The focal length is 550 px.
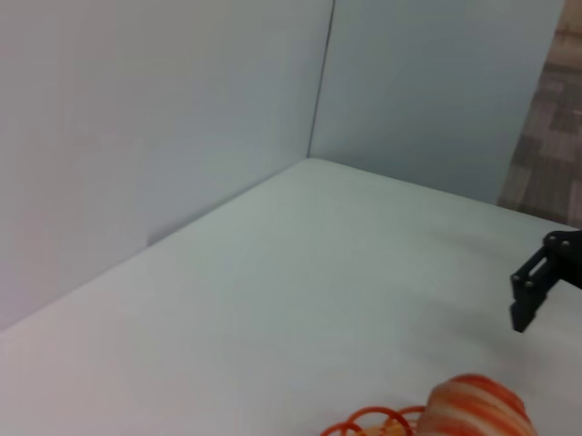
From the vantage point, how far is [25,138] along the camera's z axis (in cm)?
36.8

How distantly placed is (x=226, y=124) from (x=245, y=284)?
183 millimetres

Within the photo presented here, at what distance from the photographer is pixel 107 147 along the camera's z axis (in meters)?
0.44

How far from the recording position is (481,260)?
23.50 inches

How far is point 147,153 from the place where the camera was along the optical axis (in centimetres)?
48.5

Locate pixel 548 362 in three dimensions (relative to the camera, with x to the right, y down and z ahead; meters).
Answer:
(0.213, 0.115, 0.451)

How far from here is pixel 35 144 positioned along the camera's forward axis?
377mm

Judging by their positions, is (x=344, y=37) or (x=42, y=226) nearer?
(x=42, y=226)

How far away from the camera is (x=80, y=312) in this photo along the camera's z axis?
44.1 cm

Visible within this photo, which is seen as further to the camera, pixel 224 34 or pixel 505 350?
pixel 224 34

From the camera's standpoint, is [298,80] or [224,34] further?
[298,80]

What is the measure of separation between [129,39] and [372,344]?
0.994 feet

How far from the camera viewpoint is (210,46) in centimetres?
51.6

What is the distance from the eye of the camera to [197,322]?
1.464ft

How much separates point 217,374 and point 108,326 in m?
0.10

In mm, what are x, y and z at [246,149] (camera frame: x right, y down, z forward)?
(-44, -83, 644)

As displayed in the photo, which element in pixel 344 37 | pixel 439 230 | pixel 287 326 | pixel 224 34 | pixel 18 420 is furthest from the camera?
pixel 344 37

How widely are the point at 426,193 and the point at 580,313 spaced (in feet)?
0.91

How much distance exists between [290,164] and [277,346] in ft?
1.28

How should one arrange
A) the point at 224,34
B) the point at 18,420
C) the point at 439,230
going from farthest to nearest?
the point at 439,230, the point at 224,34, the point at 18,420

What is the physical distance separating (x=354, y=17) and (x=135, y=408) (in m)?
0.57

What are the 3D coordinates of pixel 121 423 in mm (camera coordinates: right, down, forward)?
(-101, 126, 347)

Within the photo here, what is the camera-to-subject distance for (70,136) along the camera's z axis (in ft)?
1.32
